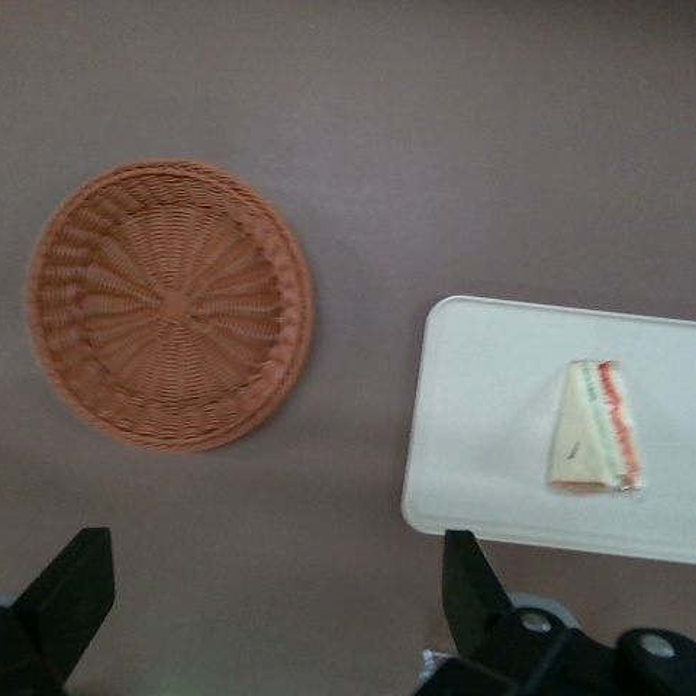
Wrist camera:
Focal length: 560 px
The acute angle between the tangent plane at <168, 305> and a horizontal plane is 2°.
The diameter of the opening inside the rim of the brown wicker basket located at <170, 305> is 27.9 centimeters.
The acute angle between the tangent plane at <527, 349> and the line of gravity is 90°.
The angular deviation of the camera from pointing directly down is 6°.
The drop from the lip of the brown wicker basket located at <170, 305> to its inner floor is 4.2 centimeters.
